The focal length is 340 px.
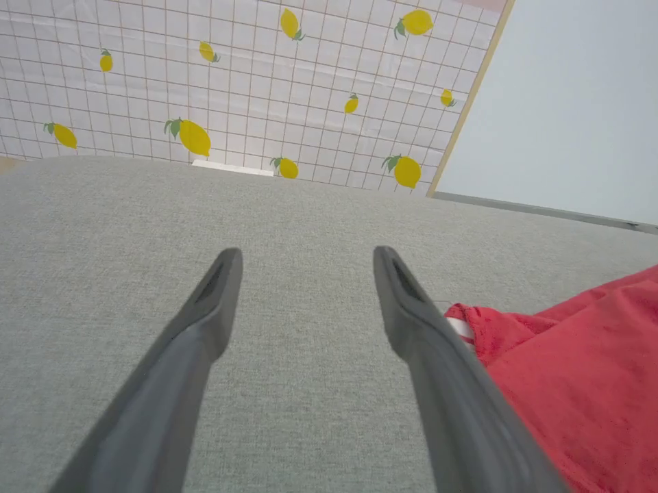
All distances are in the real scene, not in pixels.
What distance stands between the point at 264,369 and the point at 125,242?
0.514 ft

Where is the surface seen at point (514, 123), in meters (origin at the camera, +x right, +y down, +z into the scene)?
(0.589, -0.394, 1.104)

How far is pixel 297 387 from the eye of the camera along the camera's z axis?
0.621ft

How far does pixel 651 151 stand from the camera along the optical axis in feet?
4.011

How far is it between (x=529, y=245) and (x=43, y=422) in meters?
0.445

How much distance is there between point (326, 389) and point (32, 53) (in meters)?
0.994

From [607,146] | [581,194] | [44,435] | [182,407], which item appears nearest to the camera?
[182,407]

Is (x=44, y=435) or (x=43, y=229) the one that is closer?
(x=44, y=435)

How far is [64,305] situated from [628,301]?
1.223 ft

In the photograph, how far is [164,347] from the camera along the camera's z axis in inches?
2.71

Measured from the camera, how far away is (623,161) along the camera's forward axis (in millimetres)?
1235

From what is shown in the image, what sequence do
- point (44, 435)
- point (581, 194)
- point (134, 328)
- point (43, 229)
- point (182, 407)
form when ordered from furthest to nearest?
point (581, 194)
point (43, 229)
point (134, 328)
point (44, 435)
point (182, 407)

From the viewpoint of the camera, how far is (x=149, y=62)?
2.366ft

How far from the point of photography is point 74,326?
0.186 metres

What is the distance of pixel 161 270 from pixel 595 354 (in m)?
0.293

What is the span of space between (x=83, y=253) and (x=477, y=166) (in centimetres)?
120.7

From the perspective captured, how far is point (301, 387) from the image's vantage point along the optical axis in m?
0.190

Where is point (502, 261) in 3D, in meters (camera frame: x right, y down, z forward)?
(0.168, 0.015, 0.344)

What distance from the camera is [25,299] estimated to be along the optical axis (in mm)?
193

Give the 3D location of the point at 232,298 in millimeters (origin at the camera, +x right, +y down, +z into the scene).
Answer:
(-27, 14, 91)

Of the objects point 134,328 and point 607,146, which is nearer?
point 134,328

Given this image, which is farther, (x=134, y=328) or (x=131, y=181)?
(x=131, y=181)

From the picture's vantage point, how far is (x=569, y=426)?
0.194 m
